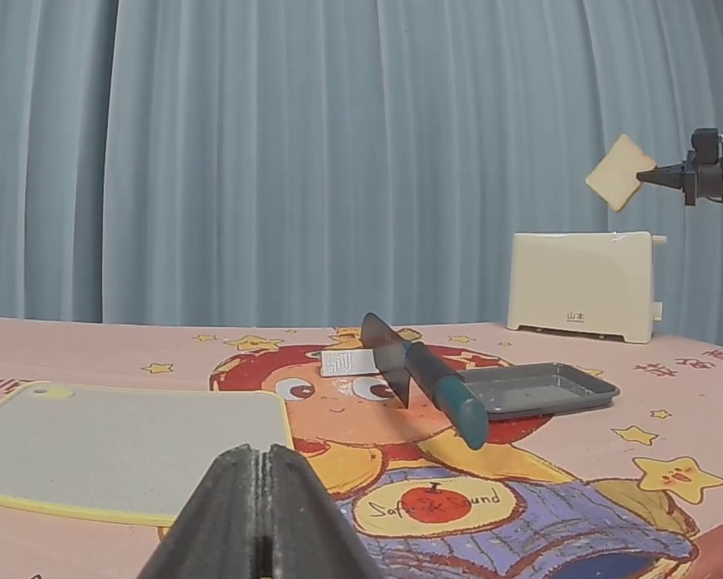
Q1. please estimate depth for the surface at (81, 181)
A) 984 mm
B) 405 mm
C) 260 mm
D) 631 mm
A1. A

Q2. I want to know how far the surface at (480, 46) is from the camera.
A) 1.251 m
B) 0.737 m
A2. A

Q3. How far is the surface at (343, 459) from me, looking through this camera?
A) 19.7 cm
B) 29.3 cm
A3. B

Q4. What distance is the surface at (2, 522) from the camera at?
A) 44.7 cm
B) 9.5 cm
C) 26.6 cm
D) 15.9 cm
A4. D

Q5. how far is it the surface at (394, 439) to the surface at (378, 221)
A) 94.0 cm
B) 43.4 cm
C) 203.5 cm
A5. A

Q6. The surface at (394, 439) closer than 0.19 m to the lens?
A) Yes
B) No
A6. B

